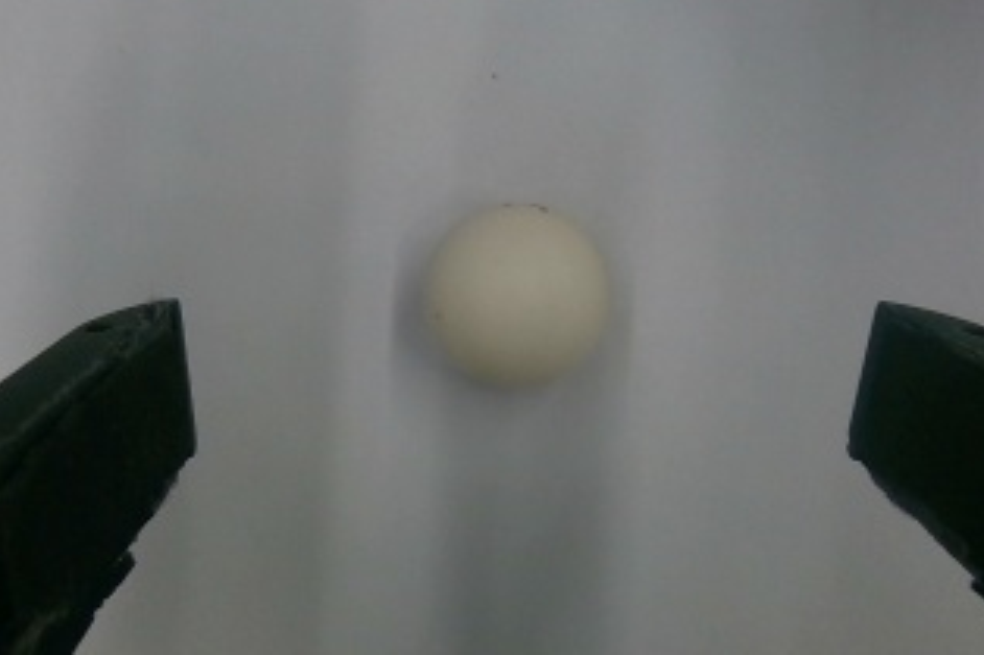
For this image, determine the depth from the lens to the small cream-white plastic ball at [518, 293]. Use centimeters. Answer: Looking through the camera, the small cream-white plastic ball at [518, 293] is about 13.3 centimeters away.
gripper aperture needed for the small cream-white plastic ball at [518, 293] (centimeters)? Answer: The span of the small cream-white plastic ball at [518, 293] from edge to edge is 4.0 centimeters.
